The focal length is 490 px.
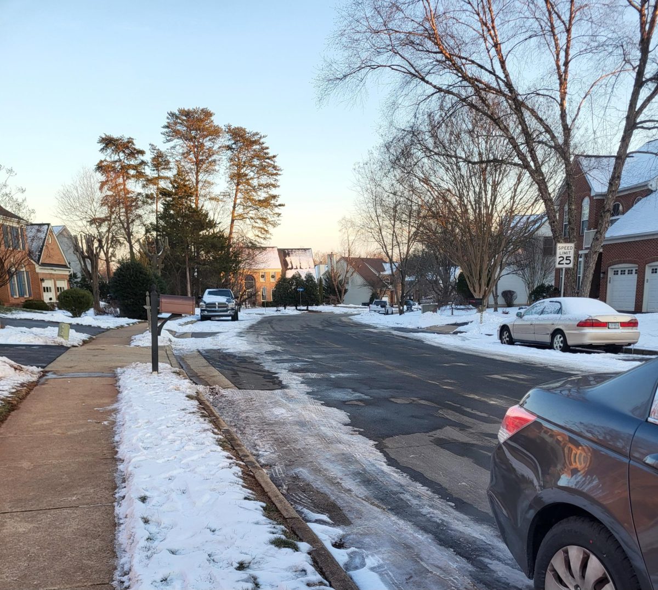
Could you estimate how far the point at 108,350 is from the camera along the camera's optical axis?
12.7 meters

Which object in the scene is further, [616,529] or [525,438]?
[525,438]

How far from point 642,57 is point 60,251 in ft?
143

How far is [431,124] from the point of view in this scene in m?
16.0

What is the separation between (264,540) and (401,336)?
637 inches

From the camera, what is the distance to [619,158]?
14656mm

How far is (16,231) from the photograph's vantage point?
92.2 feet

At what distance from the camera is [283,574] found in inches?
106

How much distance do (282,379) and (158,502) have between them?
19.0ft

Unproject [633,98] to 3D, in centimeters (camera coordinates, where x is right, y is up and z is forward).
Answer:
(898, 578, 1430)

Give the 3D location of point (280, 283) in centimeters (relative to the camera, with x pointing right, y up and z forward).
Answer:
(-582, 141, 5816)

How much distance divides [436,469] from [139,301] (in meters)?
26.4

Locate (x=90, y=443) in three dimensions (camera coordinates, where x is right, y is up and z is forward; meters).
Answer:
(-2.44, -1.53, 4.98)

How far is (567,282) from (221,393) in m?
13.3

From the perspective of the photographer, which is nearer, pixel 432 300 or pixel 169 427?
pixel 169 427

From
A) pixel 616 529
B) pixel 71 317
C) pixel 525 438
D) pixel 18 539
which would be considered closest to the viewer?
pixel 616 529

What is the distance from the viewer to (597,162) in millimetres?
18000

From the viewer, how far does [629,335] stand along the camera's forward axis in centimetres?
1223

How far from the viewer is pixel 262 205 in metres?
42.2

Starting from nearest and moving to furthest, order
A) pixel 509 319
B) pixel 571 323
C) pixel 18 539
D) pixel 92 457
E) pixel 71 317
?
pixel 18 539, pixel 92 457, pixel 571 323, pixel 509 319, pixel 71 317

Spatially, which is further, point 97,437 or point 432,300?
point 432,300

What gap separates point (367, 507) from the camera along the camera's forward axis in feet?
12.7

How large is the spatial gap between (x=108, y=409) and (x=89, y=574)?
3961 millimetres
